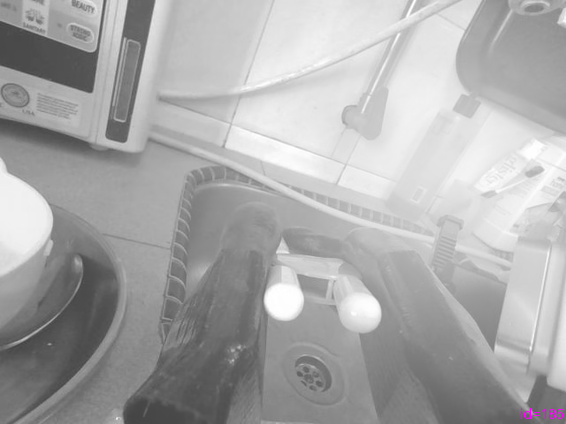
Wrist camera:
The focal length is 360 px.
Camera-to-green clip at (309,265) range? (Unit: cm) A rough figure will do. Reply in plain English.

Looks like 9 centimeters.

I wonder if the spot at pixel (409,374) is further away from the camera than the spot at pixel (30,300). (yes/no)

no

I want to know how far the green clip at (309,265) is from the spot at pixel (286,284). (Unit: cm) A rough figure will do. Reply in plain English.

That's roughly 2 centimeters.

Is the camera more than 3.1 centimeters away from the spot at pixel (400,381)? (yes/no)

yes

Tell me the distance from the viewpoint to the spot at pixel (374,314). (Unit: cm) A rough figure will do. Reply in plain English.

I'd say 7 centimeters.

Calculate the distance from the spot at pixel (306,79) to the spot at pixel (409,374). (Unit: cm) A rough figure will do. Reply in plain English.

Looks like 48 centimeters.

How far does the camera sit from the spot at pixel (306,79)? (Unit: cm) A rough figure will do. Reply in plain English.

Approximately 49 centimeters.

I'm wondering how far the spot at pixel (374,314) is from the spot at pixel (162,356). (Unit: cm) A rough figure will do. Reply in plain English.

Around 4 centimeters, point to point.

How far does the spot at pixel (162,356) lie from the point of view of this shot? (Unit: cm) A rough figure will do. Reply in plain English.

It's about 6 centimeters away.

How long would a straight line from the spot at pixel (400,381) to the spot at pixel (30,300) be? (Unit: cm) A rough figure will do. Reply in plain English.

Looks like 16 centimeters.

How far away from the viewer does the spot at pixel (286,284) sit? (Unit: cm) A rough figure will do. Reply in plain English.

7 centimeters from the camera.

